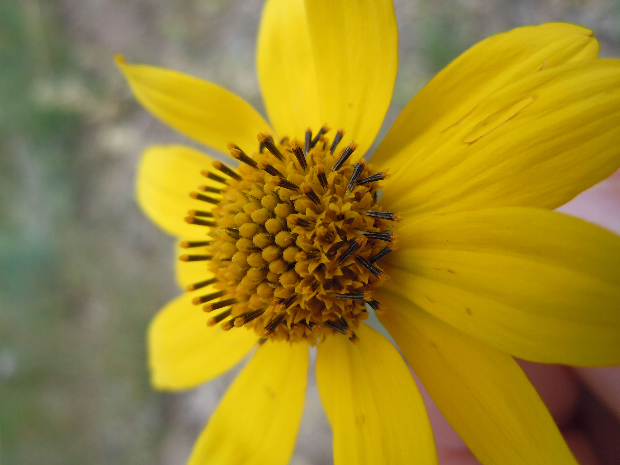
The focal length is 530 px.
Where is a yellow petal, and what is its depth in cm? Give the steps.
Pixel: (480, 82)
Endpoints: (372, 157), (579, 26)
Apparent size = √((579 − 372)² + (157 − 26)²) = 245 px
True size ≈ 1.6 cm
Distance from the camera = focal length × true size ÷ apparent size = 530 × 1.6 ÷ 245 = 3.5 cm
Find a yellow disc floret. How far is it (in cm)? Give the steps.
Pixel: (295, 239)
Endpoints: (274, 338), (323, 128)
Apparent size = √((323 − 274)² + (338 − 128)²) = 216 px
True size ≈ 1.5 cm
Distance from the camera = focal length × true size ÷ apparent size = 530 × 1.5 ÷ 216 = 3.7 cm
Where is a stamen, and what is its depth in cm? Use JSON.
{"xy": [385, 215], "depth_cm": 3.4}
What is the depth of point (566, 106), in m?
0.028
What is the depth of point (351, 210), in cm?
3.4
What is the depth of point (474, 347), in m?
0.033
